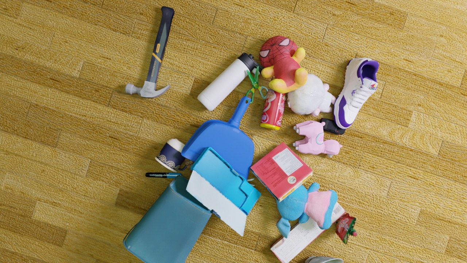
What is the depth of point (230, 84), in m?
1.077
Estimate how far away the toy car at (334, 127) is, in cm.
112.7
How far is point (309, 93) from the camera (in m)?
1.050
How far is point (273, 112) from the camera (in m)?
1.076
